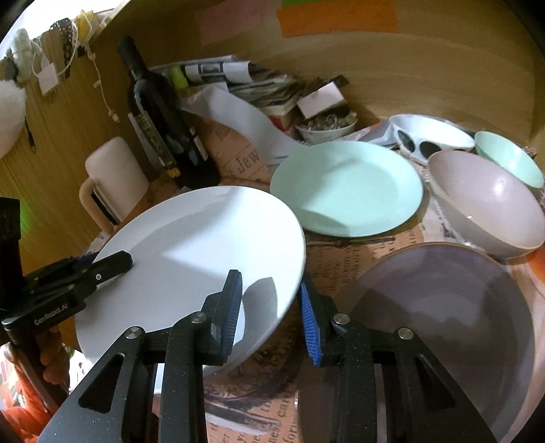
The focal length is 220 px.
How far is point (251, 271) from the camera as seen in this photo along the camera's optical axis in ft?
0.453

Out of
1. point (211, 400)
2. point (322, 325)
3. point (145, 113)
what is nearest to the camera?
point (322, 325)

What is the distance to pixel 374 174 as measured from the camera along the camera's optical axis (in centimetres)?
25.4

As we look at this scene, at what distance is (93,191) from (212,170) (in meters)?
0.197

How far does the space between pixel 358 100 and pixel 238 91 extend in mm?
215

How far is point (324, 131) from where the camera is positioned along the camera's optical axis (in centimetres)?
30.1

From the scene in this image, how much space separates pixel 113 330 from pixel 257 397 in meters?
0.121

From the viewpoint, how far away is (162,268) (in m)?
0.169

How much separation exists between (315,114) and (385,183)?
0.522ft

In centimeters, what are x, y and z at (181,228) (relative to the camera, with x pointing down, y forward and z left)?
(0.7, 19.5, 8.7)

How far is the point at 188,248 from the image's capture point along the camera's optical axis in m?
0.177

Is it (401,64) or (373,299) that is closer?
(373,299)

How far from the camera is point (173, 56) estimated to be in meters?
0.347

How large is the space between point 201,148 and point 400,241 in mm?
290

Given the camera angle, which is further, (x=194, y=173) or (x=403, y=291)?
(x=194, y=173)

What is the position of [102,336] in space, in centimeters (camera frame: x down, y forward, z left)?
(9.0, 11.1, 13.3)

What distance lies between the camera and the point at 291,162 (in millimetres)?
295

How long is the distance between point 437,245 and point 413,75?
31.7 cm

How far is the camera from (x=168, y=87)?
234 mm

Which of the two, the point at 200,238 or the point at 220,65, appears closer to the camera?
the point at 200,238

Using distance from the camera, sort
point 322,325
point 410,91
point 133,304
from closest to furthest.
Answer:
1. point 322,325
2. point 133,304
3. point 410,91

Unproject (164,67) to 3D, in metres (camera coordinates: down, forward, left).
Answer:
(-0.261, 0.261, 0.179)

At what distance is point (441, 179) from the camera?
0.176m
